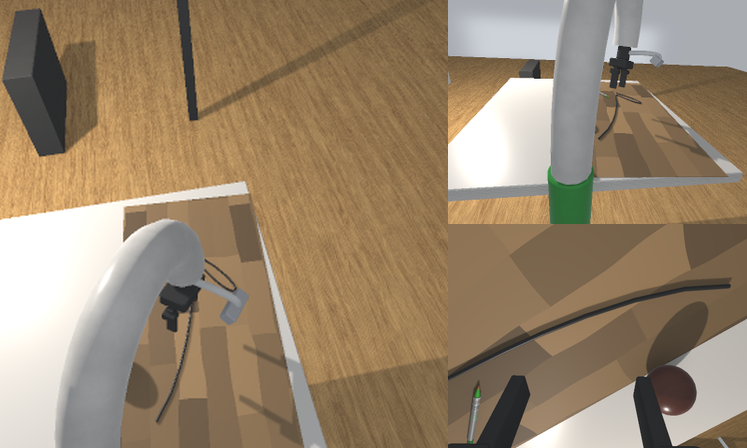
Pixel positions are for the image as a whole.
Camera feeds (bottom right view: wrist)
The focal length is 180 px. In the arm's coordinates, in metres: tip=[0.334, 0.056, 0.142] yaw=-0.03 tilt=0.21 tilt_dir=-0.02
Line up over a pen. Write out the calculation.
Pen: pixel (473, 416)
Where the gripper would land: (570, 324)
Error right in the picture ≈ -0.135 m
Error up in the picture ≈ -0.121 m
Picture right, in the arm's axes = (cos(yaw), sin(yaw)) = (cos(-0.03), sin(-0.03)) = (1.000, -0.030)
Picture up, in the arm's axes = (-sin(yaw), cos(yaw)) = (0.030, 1.000)
Move = error right × picture right + error up × picture up = -0.135 × (1.000, -0.030) + (-0.121) × (0.030, 1.000) = (-0.139, -0.117) m
Target = tip + move = (0.334, 0.056) + (-0.139, -0.117) = (0.195, -0.061) m
Distance to move = √((-0.139)² + (-0.117)²) = 0.182 m
Lined up before moving (within 0.02 m)? 0.182 ≥ 0.02, so no
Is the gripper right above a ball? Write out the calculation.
Ball: pixel (673, 389)
Where the gripper would land: (570, 324)
Error right in the picture ≈ 0.114 m
Error up in the picture ≈ -0.075 m
Picture right, in the arm's axes = (cos(yaw), sin(yaw)) = (cos(-0.03), sin(-0.03)) = (1.000, -0.030)
Picture up, in the arm's axes = (-sin(yaw), cos(yaw)) = (0.030, 1.000)
Move = error right × picture right + error up × picture up = 0.114 × (1.000, -0.030) + (-0.075) × (0.030, 1.000) = (0.112, -0.078) m
Target = tip + move = (0.334, 0.056) + (0.112, -0.078) = (0.446, -0.022) m
Distance to move = √(0.112² + (-0.078)²) = 0.136 m
Lined up (within 0.02 m)? 0.136 ≥ 0.02, so no
